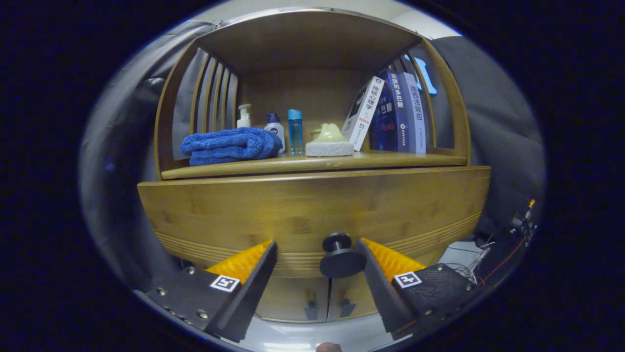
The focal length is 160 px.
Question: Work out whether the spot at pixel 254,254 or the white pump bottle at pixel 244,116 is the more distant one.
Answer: white pump bottle at pixel 244,116

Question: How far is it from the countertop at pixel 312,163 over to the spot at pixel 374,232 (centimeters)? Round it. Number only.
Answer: 11

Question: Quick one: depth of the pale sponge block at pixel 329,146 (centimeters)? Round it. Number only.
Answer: 21

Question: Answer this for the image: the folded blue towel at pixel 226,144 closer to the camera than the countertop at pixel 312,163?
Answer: Nope

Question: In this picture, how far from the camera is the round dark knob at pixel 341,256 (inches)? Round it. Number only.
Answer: 5

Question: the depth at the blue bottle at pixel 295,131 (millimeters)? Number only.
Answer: 425

